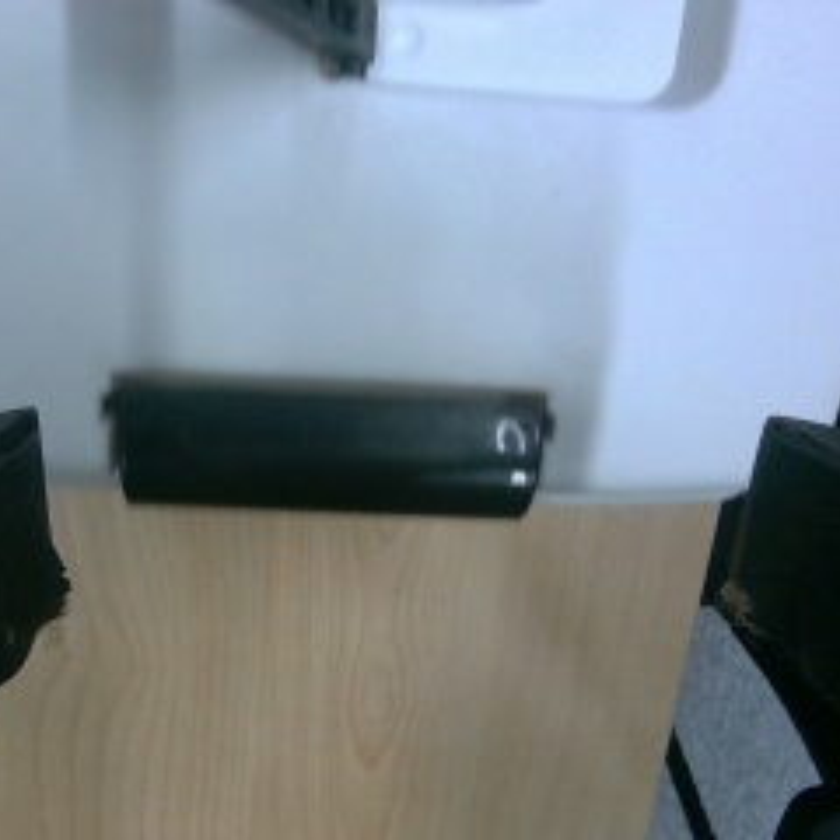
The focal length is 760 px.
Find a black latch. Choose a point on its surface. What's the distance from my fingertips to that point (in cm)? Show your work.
Where the fingertips would meet: at (387, 470), depth ≈ 11.4 cm
Black latch: at (330, 449), depth ≈ 12.0 cm
Forward = object depth − fingertip depth = 12.0 − 11.4 = 0.6 cm
Right of the fingertips ≈ -0.8 cm
Down from the fingertips ≈ -0.3 cm
Distance = √(forward² + right² + down²) = √(0.6² + (-0.8)² + (-0.3)²) = 1.0 cm
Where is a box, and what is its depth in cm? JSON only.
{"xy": [281, 225], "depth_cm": 11.5}
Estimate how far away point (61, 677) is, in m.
0.292
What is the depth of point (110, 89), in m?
0.109
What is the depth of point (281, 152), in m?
0.113
